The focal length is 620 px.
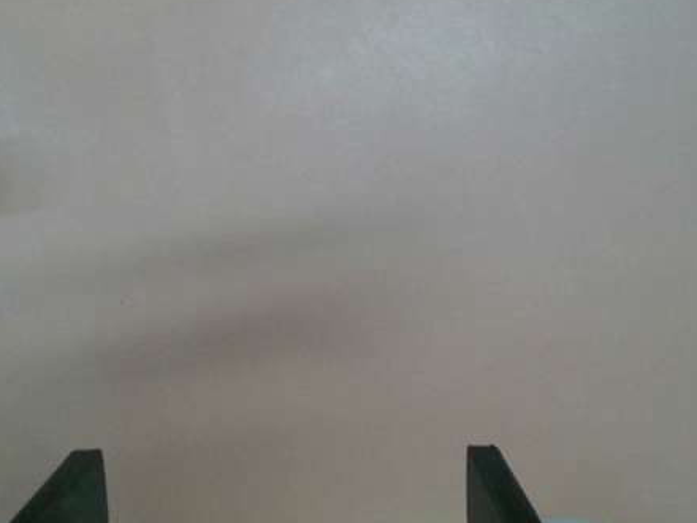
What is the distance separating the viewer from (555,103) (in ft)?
2.010

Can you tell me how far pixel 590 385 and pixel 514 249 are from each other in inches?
6.97

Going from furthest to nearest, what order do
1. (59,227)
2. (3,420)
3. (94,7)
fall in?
(3,420)
(59,227)
(94,7)

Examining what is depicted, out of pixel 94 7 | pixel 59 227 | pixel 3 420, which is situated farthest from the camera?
pixel 3 420

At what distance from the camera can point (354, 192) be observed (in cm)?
63.3

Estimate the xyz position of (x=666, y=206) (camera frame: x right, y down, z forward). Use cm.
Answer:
(32.6, -5.7, 63.7)

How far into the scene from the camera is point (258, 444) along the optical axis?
2.290 feet

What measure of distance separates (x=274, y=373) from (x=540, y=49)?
0.435 meters

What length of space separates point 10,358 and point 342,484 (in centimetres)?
40.0

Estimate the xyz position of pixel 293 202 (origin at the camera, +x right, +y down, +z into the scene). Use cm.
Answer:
(-5.7, -6.2, 63.5)

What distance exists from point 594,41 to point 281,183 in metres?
0.341

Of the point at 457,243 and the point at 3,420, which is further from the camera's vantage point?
the point at 3,420

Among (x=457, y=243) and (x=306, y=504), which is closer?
(x=457, y=243)

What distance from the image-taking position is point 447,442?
697 mm

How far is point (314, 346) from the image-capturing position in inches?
26.41

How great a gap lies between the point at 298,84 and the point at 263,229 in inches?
5.99

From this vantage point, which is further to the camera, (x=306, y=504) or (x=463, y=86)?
(x=306, y=504)

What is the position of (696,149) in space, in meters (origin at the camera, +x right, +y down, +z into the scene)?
(0.351, -0.113, 0.623)

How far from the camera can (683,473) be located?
705mm

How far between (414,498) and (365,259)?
286mm

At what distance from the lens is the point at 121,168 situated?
0.626 m

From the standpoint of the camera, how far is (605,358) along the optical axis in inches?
26.56

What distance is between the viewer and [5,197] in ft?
2.075
